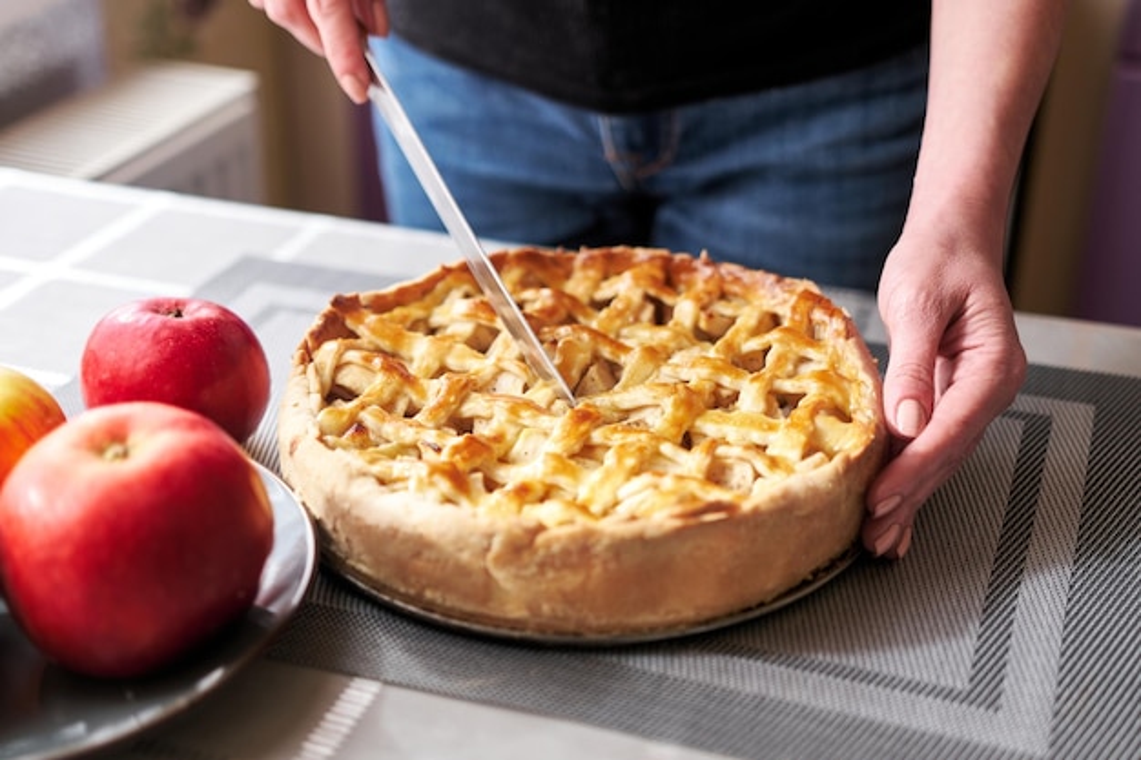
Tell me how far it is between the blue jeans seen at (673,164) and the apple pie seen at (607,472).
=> 400 millimetres
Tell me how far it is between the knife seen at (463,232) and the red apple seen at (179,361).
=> 149 millimetres
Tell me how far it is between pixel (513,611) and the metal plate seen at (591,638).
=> 33 millimetres
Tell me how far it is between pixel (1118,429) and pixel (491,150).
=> 431 millimetres
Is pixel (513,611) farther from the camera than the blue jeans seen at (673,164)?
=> No
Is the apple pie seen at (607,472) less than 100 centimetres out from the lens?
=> Yes
